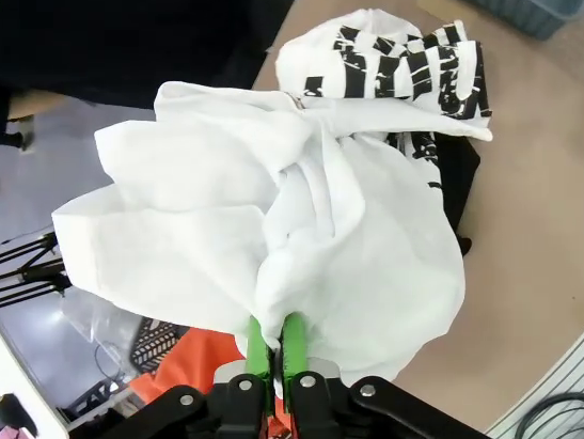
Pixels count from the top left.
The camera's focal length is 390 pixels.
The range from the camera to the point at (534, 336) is 445 mm.
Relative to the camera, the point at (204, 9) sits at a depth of 545 mm.
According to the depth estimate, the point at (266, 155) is 150 mm from the camera.
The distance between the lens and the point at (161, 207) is 150 mm.
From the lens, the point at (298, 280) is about 136 mm away.
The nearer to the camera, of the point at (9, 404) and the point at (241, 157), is the point at (241, 157).
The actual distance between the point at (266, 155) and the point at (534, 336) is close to 492 mm.
